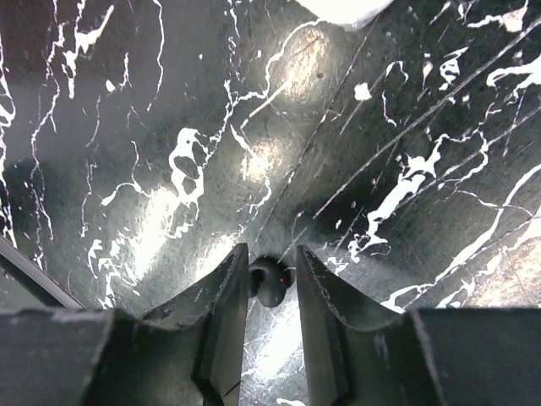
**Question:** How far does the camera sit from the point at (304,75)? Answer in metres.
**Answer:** 0.133m.

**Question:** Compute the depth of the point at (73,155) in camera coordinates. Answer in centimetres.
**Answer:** 21.4cm.

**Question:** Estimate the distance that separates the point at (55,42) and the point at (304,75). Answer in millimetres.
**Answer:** 152mm.

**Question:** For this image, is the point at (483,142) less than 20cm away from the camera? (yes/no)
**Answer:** Yes.

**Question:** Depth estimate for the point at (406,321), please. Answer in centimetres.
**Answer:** 3.3cm.

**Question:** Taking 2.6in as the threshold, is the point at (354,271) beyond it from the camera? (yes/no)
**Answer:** Yes.

